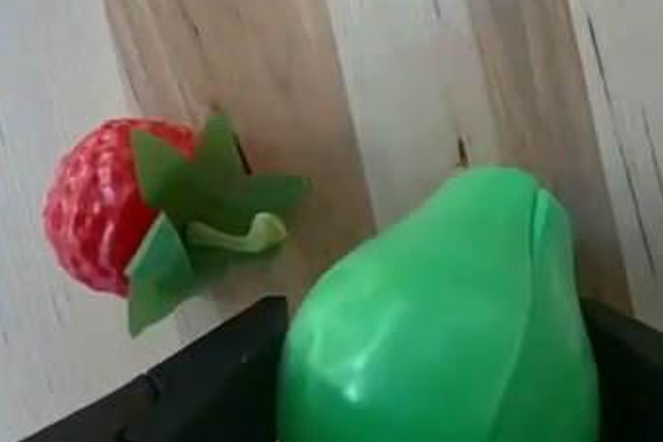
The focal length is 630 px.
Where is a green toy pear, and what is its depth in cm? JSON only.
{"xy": [437, 363], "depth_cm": 7.5}
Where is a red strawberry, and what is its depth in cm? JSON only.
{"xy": [120, 207], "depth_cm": 9.6}
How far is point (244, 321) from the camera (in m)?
0.093
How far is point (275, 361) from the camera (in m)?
0.094
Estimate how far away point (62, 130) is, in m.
0.126
